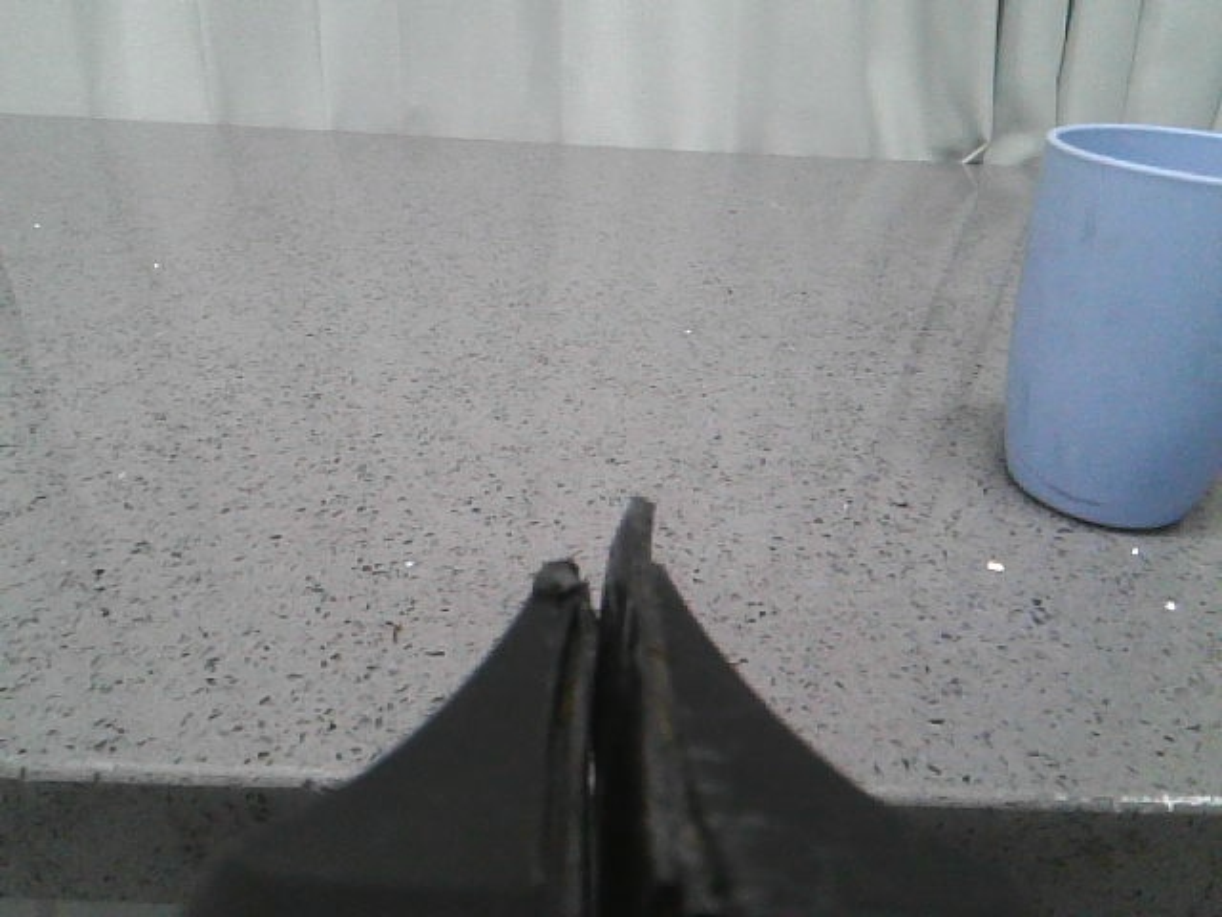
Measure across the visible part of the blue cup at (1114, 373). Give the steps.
Actual size ~ 12.1 cm
Edges: (1114, 125), (1114, 526)
Apparent size = 526 - 125 = 401 px
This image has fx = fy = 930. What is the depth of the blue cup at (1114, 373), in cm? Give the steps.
Depth = focal length * actual size / apparent size = 930 * 12.1 / 401 = 28.1 cm
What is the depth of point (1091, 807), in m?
0.190
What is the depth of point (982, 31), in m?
0.709
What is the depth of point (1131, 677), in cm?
22.3
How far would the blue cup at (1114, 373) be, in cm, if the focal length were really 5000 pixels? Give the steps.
Depth = focal length * actual size / apparent size = 5000 * 12.1 / 401 = 150.9 cm
